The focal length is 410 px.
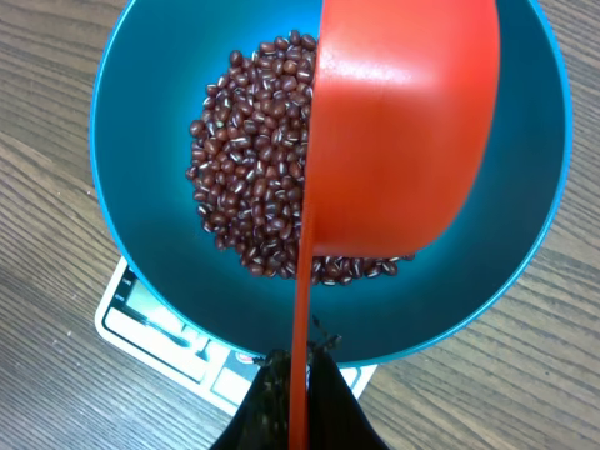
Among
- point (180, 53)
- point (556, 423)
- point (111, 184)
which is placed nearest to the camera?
point (111, 184)

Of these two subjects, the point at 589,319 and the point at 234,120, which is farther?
the point at 589,319

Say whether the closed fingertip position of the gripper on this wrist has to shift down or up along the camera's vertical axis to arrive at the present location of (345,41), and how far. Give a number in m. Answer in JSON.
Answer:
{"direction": "up", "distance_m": 0.074}

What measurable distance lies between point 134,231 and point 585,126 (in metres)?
0.25

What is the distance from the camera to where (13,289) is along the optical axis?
25.4cm

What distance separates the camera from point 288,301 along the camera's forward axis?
0.581 feet

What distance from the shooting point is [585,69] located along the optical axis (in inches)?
9.07

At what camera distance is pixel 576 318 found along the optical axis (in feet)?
0.74

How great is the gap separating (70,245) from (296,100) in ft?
0.56

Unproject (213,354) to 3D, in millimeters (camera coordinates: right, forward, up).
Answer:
(-48, 225, -72)

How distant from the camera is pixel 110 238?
250 millimetres

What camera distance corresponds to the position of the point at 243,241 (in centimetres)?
18.5

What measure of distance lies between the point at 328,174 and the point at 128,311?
18.3 cm

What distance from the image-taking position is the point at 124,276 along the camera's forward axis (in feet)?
0.75

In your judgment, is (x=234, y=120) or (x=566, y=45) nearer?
(x=234, y=120)

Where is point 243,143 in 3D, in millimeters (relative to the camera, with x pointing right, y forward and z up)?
(-26, 187, 38)

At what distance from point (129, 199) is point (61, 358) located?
155mm

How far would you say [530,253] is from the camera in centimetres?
12.9

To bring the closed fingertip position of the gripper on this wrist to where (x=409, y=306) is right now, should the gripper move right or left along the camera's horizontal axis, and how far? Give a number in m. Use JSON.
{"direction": "right", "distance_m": 0.042}

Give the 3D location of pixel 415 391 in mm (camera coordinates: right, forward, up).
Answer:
(67, 232, -96)

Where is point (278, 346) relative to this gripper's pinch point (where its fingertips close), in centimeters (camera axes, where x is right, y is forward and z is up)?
(-1.0, 4.9, -0.9)

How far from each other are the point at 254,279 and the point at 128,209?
0.197 ft

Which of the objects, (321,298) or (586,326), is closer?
(321,298)

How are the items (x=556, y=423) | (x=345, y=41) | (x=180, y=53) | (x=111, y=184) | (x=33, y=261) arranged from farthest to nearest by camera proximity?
1. (x=33, y=261)
2. (x=556, y=423)
3. (x=180, y=53)
4. (x=111, y=184)
5. (x=345, y=41)

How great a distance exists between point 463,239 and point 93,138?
149mm

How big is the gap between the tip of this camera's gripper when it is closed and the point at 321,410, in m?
0.03

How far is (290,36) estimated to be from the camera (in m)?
0.20
